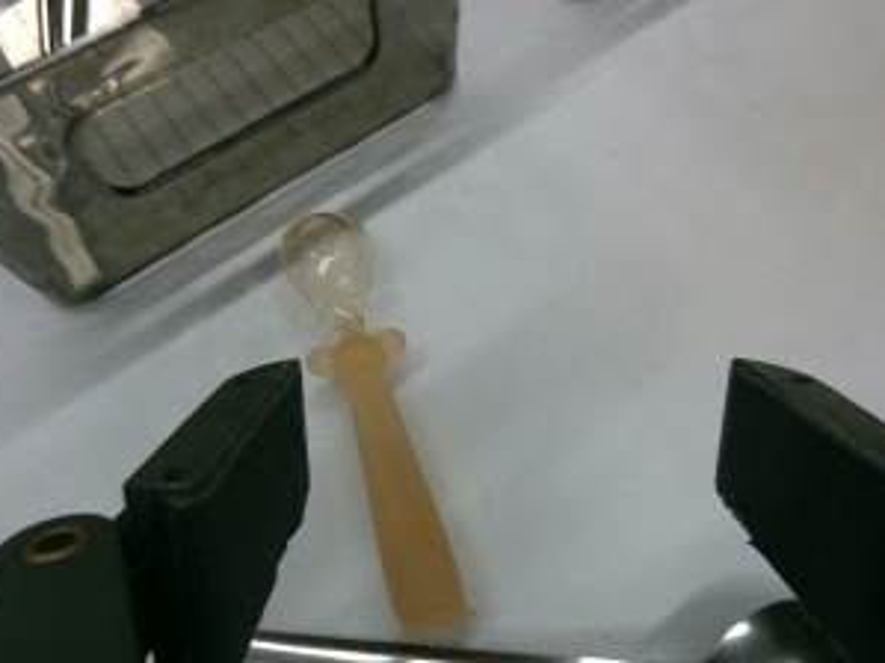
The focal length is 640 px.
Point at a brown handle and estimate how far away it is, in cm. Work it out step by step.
Location: (415, 546)
Opposite edges: (352, 334), (425, 630)
Size in pixels = sqrt((425 - 352)**2 + (630 - 334)**2) = 305 px
Real size ~ 7.7 cm
Depth = focal length * real size / size in pixels = 640 * 7.7 / 305 = 16.2 cm
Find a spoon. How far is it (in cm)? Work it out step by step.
Location: (327, 253)
Opposite edges: (321, 215), (427, 631)
Size in pixels = sqrt((427 - 321)**2 + (631 - 215)**2) = 429 px
Real size ~ 12.3 cm
Depth = focal length * real size / size in pixels = 640 * 12.3 / 429 = 18.3 cm
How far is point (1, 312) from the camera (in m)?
0.188
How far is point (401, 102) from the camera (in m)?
0.208
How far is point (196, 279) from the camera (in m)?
0.194
